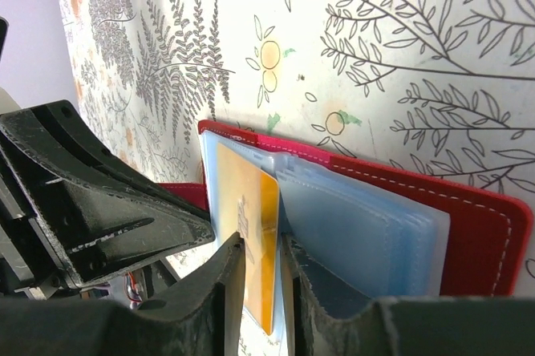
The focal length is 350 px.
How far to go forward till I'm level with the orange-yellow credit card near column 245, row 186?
2.2 cm
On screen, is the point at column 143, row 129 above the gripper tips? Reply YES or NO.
YES
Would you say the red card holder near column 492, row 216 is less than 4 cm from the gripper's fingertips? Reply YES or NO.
NO
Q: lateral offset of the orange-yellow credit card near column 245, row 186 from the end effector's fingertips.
0.8 cm to the left
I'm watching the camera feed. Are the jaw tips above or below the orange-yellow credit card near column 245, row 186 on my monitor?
below
